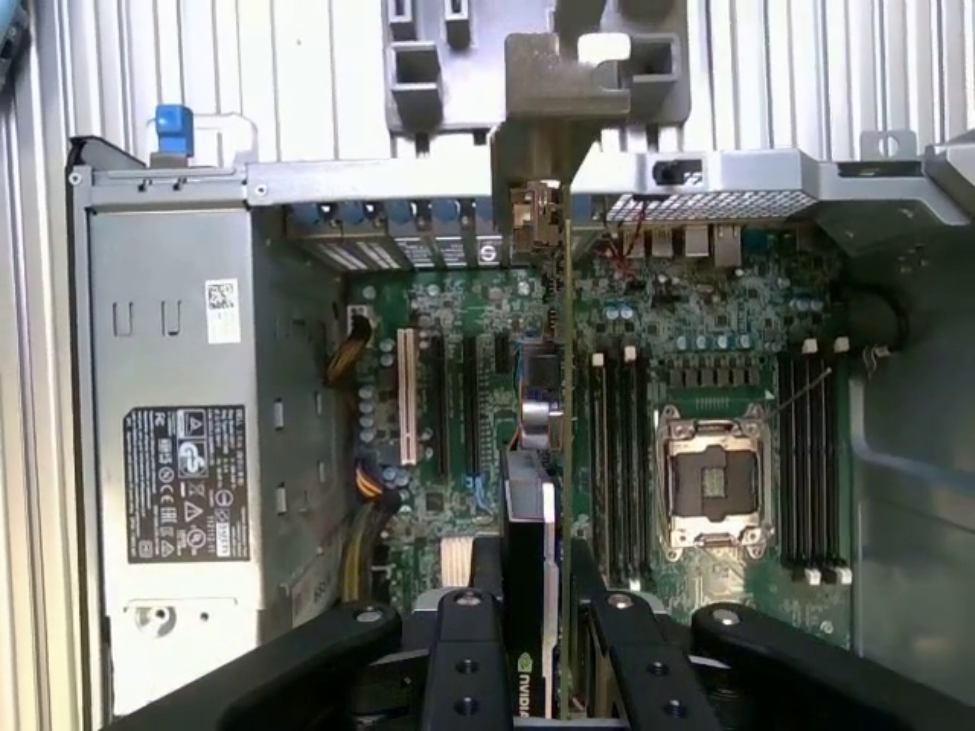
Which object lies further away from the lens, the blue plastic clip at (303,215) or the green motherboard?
The green motherboard is the more distant one.

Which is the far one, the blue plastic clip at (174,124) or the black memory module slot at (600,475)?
My answer is the black memory module slot.

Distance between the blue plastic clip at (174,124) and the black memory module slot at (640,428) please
About 302mm, straight-line.

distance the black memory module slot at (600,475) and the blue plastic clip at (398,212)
I get 215mm.

